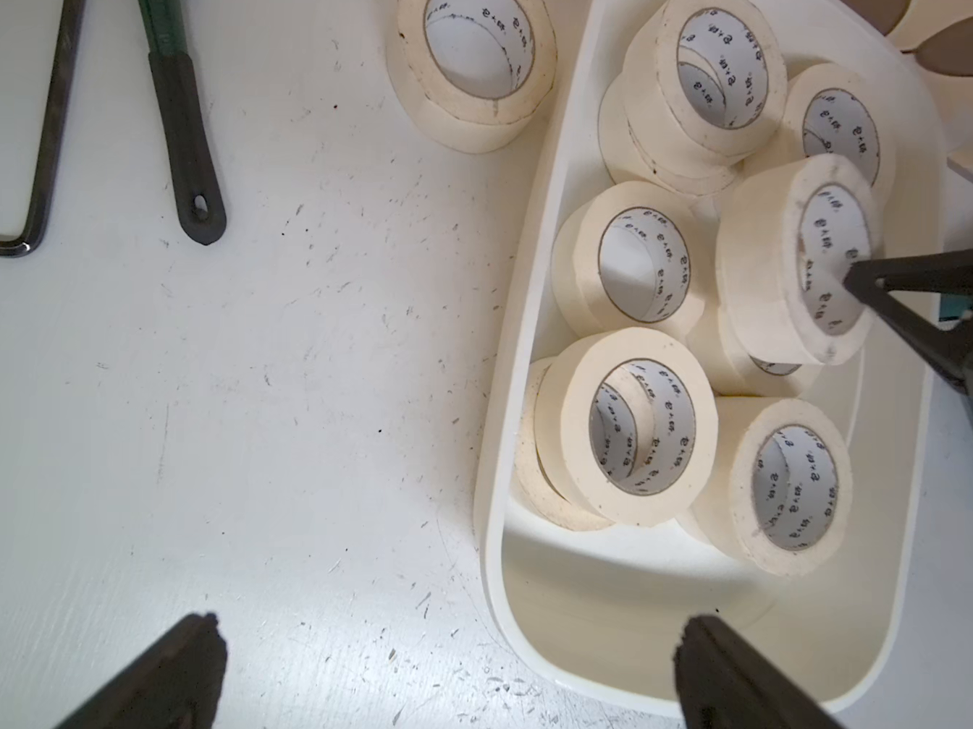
how far ahead along the gripper direction is the green pipe wrench at [172, 70]
a) 131 millimeters b) 63 millimeters c) 270 millimeters
-> c)
Tell me how far into the scene the cream masking-tape roll at [471, 43] sits, measured from the camera.
a) 364 millimeters b) 167 millimeters c) 35 millimeters d) 77 millimeters
-> a)
how much sideways and how much vertical for the gripper to target the cream masking-tape roll at [471, 43]
a) 15 millimeters to the right, then 125 millimeters down b) 15 millimeters to the right, then 125 millimeters up
-> b)
From the jaws, how far left or right is the green pipe wrench at [172, 70]?
a) 167 millimeters to the right b) 167 millimeters to the left
-> b)
In the image, to point at the green pipe wrench at [172, 70], up or down for the end effector?
a) down b) up
-> b)
